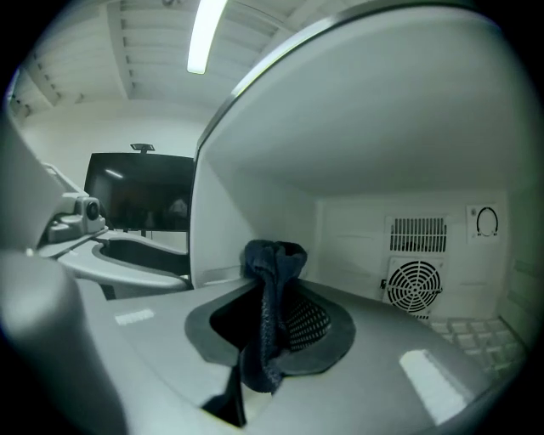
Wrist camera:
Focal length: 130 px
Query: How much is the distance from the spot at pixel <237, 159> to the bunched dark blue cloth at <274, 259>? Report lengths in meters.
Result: Roughly 0.089 m.
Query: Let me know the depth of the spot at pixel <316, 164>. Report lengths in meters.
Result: It's roughly 0.108 m from the lens.
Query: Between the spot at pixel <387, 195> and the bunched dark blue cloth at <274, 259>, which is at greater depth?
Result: The spot at pixel <387, 195> is deeper.
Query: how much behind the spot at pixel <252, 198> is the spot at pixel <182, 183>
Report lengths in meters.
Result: That's about 0.896 m.
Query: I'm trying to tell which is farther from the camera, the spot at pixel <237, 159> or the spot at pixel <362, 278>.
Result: The spot at pixel <362, 278>, I'd say.
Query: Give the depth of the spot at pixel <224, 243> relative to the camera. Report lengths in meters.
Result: Somewhere near 0.115 m.
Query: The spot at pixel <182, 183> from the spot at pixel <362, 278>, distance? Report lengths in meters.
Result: 1.383 m or so.
